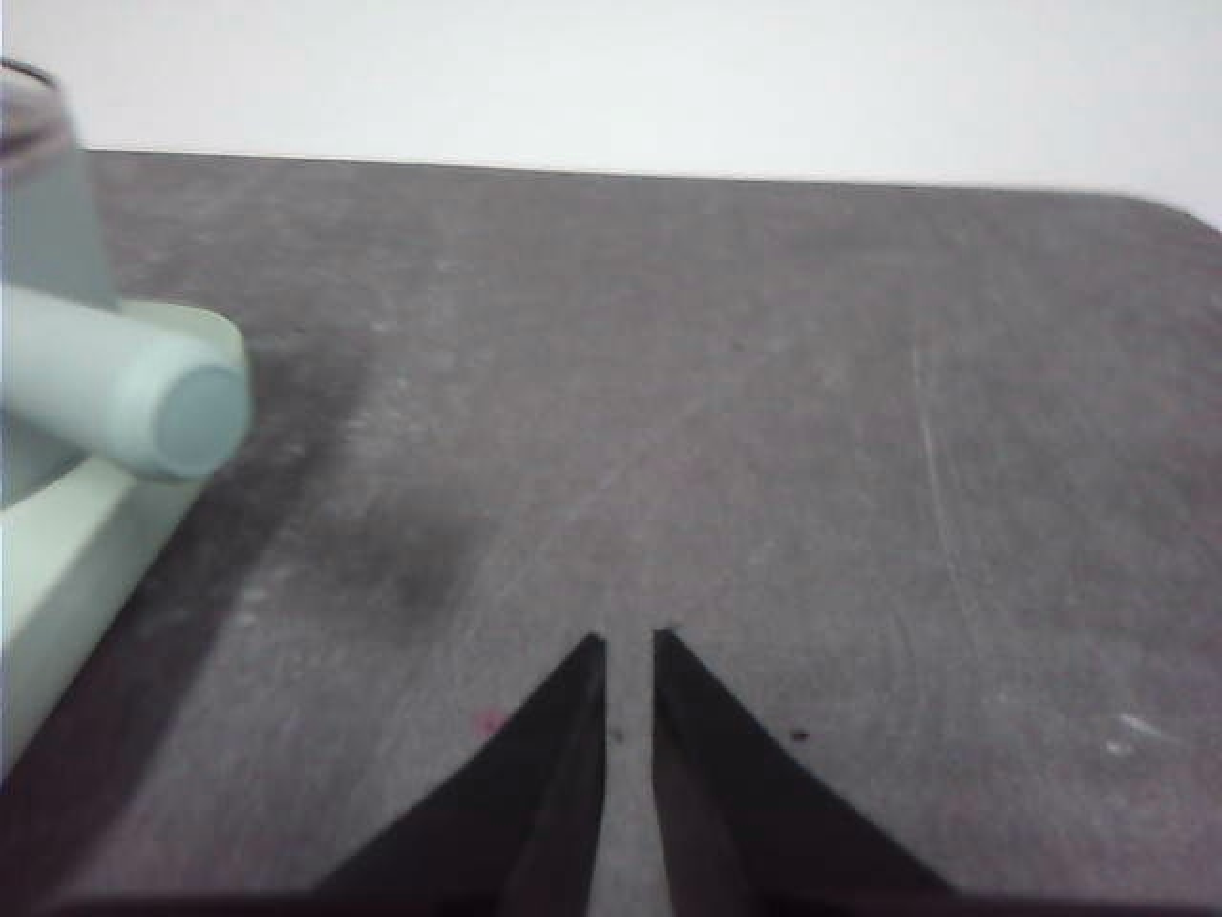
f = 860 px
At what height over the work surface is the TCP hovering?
114 mm

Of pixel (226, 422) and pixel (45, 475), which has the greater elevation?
pixel (226, 422)

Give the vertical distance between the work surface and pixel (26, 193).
130 mm

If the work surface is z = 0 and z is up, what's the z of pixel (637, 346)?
0 mm

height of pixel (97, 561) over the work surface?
46 mm

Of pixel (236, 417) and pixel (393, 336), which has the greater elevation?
pixel (236, 417)

